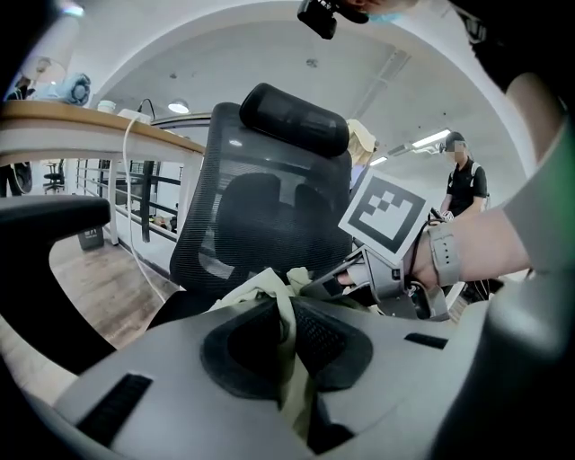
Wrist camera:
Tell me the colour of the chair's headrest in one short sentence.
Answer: The headrest is black.
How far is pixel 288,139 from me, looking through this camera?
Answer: 14.8 inches.
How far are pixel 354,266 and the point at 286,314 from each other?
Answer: 3.3 inches.
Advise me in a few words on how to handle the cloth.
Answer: Pinch a fold and lift gently.
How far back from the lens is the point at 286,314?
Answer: 4.0 inches.
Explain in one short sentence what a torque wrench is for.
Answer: It tightens a nut or bolt to a set amount of turning force.
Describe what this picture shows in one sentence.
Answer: A wide-angle view from a gripper holding pale green cloth shows a black mesh office chair, a wooden-topped desk, a hand-held device with a square black-and-white marker, and a person in a dark cap in the background.
